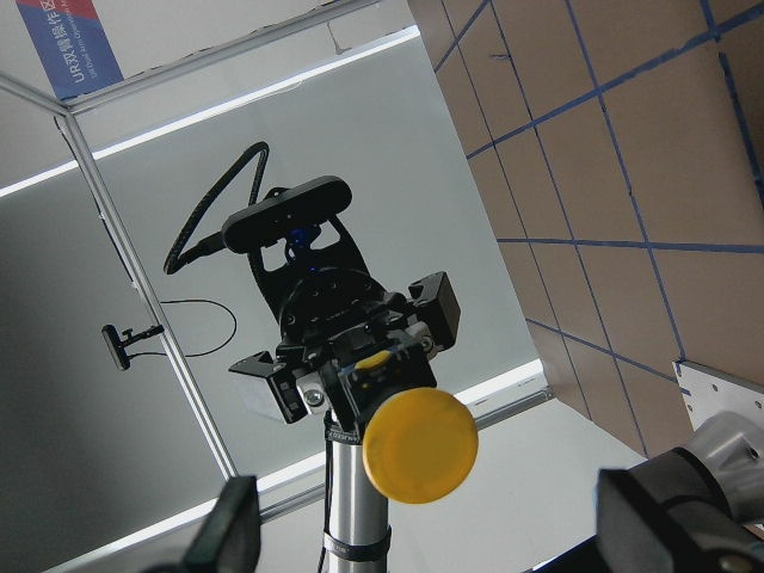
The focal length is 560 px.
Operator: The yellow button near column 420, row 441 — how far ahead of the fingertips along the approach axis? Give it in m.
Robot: 0.022
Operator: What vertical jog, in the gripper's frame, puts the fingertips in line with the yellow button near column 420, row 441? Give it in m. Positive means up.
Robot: 0.005
